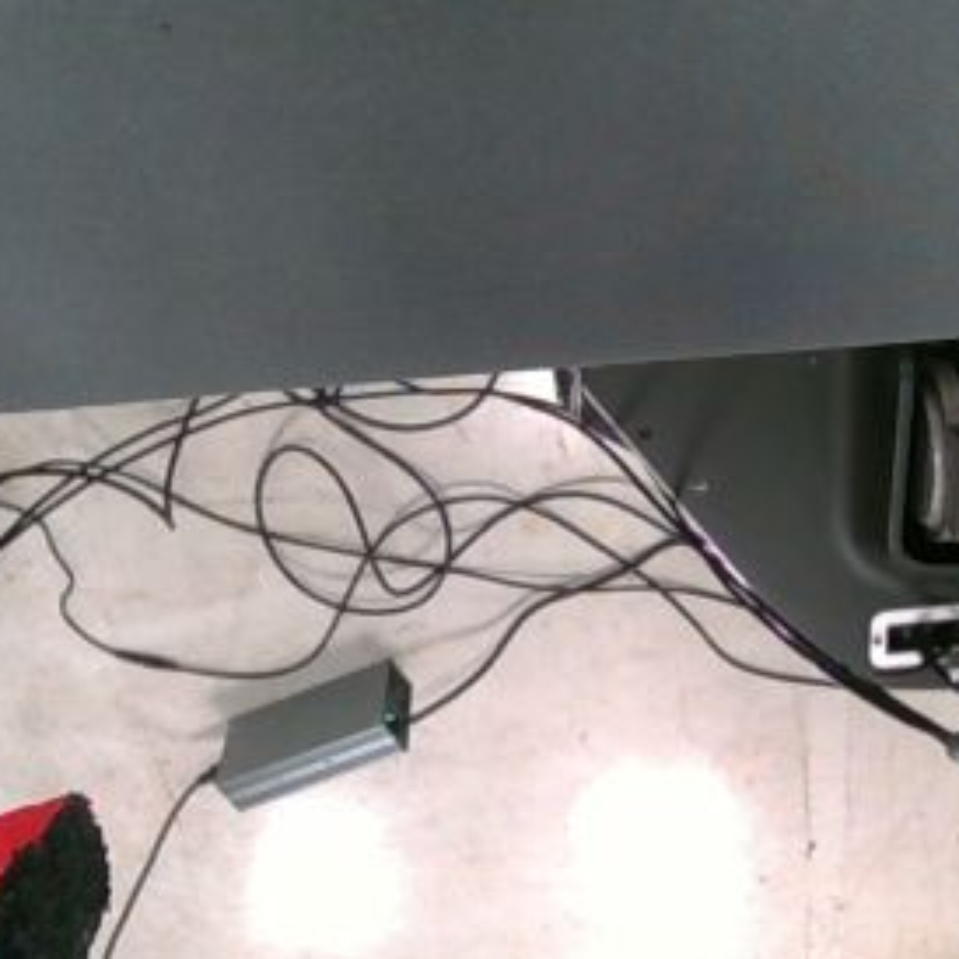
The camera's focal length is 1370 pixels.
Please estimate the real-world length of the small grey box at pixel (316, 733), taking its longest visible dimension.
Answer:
0.22m
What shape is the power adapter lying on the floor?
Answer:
It is a long rectangular block.
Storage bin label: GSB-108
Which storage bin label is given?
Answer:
GSB-108
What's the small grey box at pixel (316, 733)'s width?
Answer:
0.10m
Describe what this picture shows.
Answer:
A dark grey surface hangs over a pale floor where tangled black cables, a metallic adapter and part of a red and black object can be seen.
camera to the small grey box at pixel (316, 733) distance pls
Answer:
1.41m
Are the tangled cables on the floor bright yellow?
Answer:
No, they're black.
